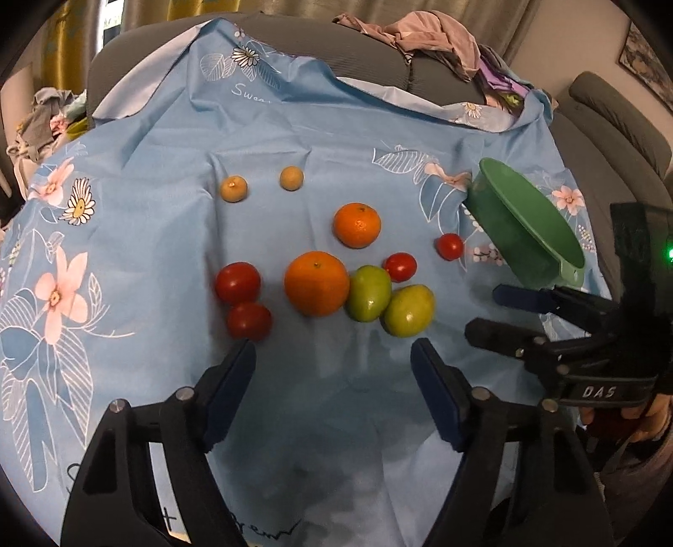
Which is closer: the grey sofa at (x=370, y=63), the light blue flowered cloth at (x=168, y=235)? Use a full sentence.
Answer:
Comparing how far the grey sofa at (x=370, y=63) and the light blue flowered cloth at (x=168, y=235) are from the camera, the nearer is the light blue flowered cloth.
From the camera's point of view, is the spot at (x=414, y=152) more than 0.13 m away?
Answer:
yes
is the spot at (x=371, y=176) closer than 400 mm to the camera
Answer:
yes
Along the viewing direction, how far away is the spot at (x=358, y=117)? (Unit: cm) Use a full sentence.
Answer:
The spot at (x=358, y=117) sits 43.6 cm from the camera.
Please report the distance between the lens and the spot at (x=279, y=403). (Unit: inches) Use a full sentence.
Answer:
From where the picture was taken, the spot at (x=279, y=403) is about 5.6 in away.
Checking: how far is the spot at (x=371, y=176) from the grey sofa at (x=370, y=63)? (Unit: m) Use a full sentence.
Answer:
In the real scene, the spot at (x=371, y=176) and the grey sofa at (x=370, y=63) are separated by 0.391 m, point to point.
